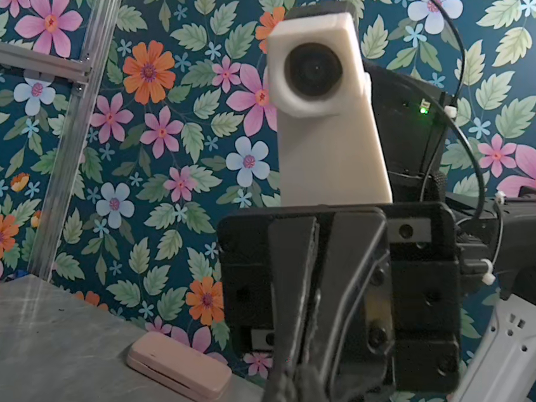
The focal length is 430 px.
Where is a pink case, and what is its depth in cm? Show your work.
Location: (166, 360)
Edge pixels: (133, 344), (224, 390)
Apparent span = sqrt((224 - 133)^2 + (390 - 344)^2) = 102 px
Physical span ≈ 16.4 cm
Depth = focal length * physical span / apparent span = 430 * 16.4 / 102 = 69.1 cm
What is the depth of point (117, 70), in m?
0.880
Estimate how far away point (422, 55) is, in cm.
73.6
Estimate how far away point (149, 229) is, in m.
0.862
